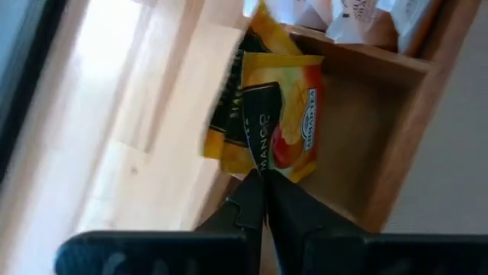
Input: Straight-line check: does the yellow sachet at (263, 34) lie more than 0.04 m from the fingertips? Yes or no?
Output: Yes
Input: From the gripper's fingertips, is the orange mango tea sachet at (284, 126) farther than 0.07 m away in a straight line? Yes or no?
Output: No
